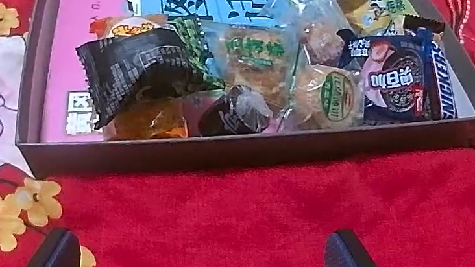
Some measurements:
(1) Looking from the camera, where would a wedge on the orange sweet @ [148, 126] stop it from drifting sideways into the blue cookie pack @ [393, 87], left or right?
Solution: right
(2) Is it accurate to tell a viewer of this photo that the round cake @ [328, 96] sits on the right side of the orange sweet @ [148, 126]?
Solution: yes
(3) If the photo is flipped horizontally, on which side of the round cake @ [328, 96] would the black packet @ [143, 69] appear: left or right?
Solution: right
(4) Would rotating the camera to the left push the blue cookie pack @ [393, 87] further from the centre of view?
Solution: yes
